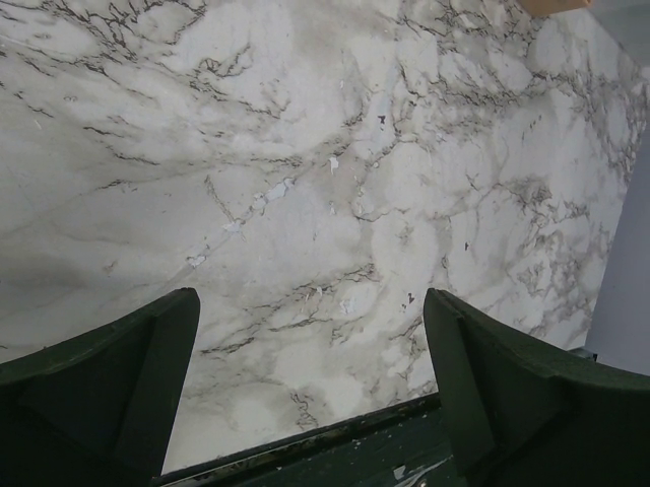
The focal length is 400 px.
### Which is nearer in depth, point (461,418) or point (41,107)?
Point (461,418) is the nearer one.

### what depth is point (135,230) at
Approximately 169 mm.

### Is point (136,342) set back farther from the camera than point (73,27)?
no

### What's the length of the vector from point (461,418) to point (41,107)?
Close to 171 mm.

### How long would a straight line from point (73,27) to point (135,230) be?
~77 mm

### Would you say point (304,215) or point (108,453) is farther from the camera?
Farther: point (304,215)

